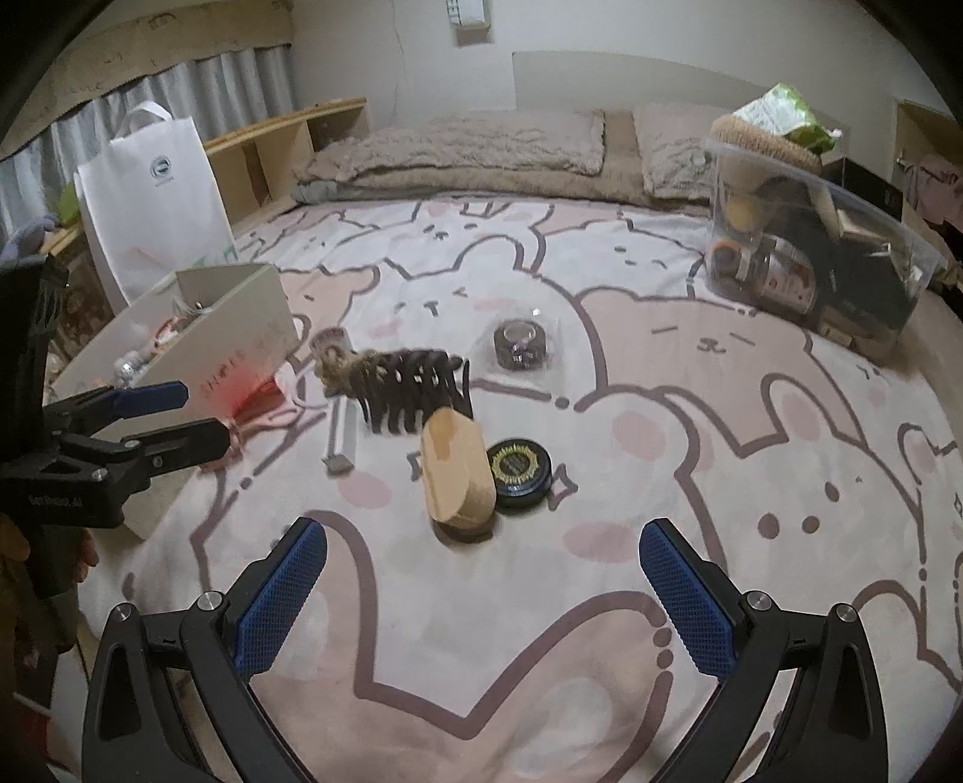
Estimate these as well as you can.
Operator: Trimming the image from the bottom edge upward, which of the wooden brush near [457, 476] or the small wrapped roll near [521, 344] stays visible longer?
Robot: the small wrapped roll
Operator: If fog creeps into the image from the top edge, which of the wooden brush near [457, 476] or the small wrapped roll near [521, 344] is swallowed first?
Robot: the small wrapped roll
